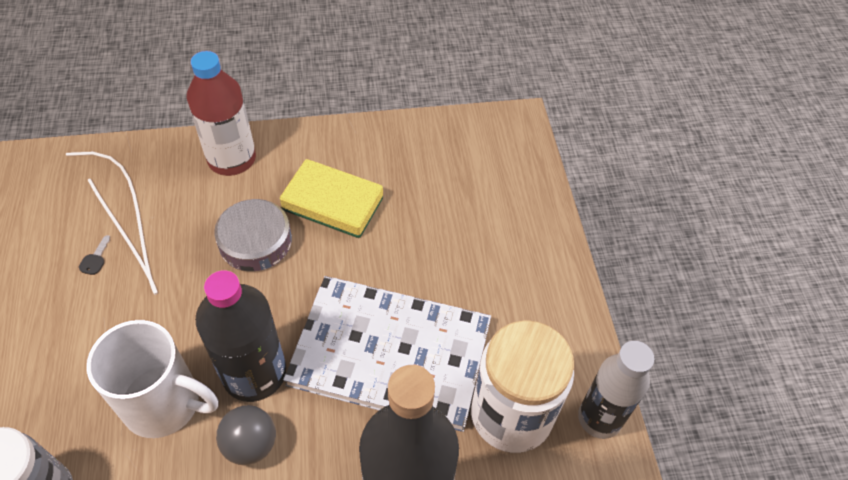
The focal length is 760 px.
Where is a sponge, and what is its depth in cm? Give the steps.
Location: (332, 198)
Edge pixels: (290, 182), (374, 213)
Apparent size = √((374 − 290)² + (213 − 182)²) = 90 px
True size ≈ 11.0 cm
Depth = focal length × true size / apparent size = 760 × 11.0 / 90 = 92.9 cm
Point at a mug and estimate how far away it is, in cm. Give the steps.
Location: (139, 368)
Edge pixels: (109, 330), (181, 427)
Apparent size = √((181 − 109)² + (427 − 330)²) = 121 px
True size ≈ 12.2 cm
Depth = focal length × true size / apparent size = 760 × 12.2 / 121 = 76.6 cm
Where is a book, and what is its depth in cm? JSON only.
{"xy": [384, 340], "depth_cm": 81.2}
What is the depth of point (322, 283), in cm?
85.0
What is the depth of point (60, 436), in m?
0.758
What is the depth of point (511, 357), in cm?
67.5
